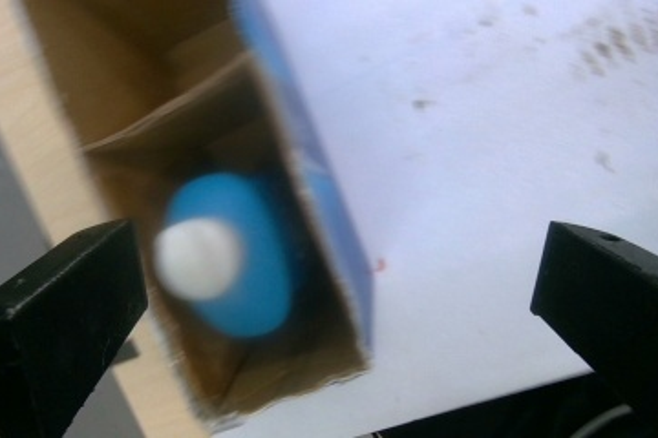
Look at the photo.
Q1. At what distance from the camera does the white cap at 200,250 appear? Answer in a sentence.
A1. I'd estimate 15.3 cm.

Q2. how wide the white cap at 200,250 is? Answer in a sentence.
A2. My estimate is 3.4 cm.

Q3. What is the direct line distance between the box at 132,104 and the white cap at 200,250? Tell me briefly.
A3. Best guess: 15.3 cm.

